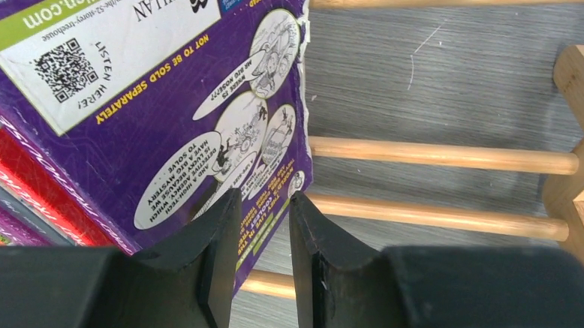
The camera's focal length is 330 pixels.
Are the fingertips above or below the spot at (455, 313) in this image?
Above.
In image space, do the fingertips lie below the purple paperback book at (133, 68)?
Yes.
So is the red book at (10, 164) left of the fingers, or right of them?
Left.
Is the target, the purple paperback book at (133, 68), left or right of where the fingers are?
Left.
